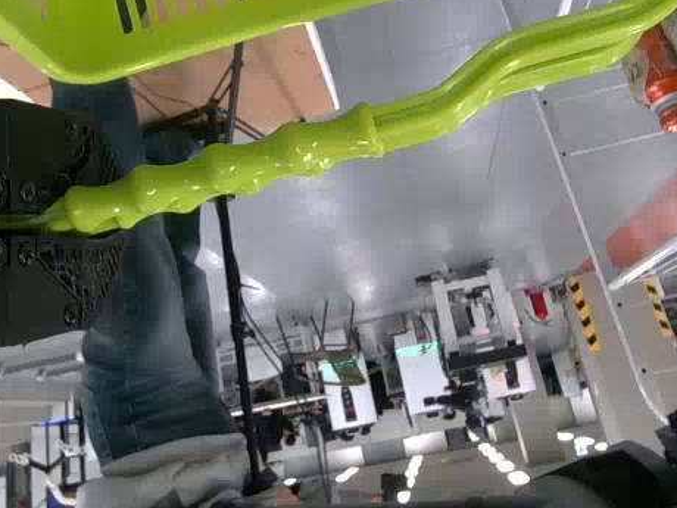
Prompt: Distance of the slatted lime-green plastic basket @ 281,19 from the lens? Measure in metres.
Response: 0.319m.

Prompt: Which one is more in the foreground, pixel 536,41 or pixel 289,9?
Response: Pixel 536,41.

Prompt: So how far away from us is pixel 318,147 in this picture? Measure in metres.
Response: 0.163m.

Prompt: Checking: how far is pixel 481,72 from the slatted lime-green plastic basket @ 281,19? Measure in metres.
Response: 0.190m.

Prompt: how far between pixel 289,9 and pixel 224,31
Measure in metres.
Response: 0.039m.

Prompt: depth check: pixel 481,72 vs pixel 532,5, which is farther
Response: Pixel 532,5.

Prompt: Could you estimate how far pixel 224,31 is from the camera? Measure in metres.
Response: 0.322m.

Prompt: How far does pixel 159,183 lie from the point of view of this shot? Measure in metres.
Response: 0.163m.

